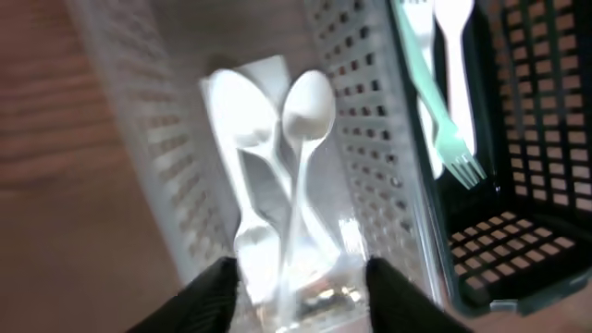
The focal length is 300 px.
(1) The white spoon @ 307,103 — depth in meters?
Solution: 0.215 metres.
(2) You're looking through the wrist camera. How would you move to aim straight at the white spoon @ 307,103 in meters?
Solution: Right 0.008 metres; up 0.018 metres.
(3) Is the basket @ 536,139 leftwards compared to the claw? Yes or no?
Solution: No.
